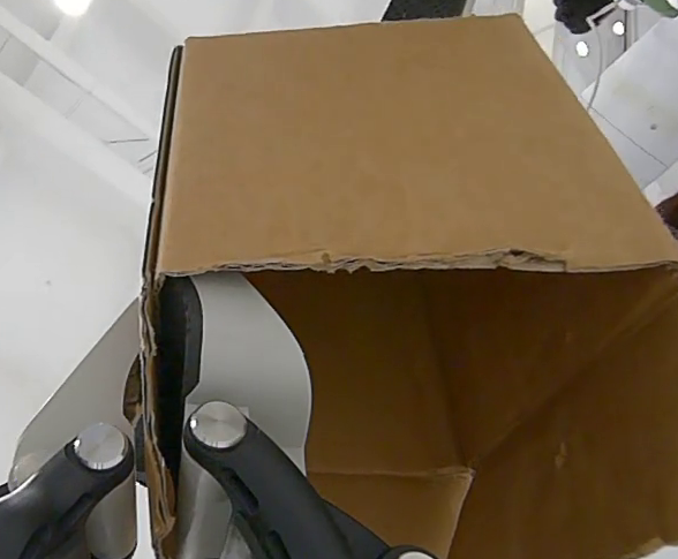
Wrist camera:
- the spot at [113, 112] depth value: 3.4 m
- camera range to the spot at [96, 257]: 3.3 m
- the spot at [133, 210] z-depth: 3.5 m
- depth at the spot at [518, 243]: 0.1 m
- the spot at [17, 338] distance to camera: 3.0 m
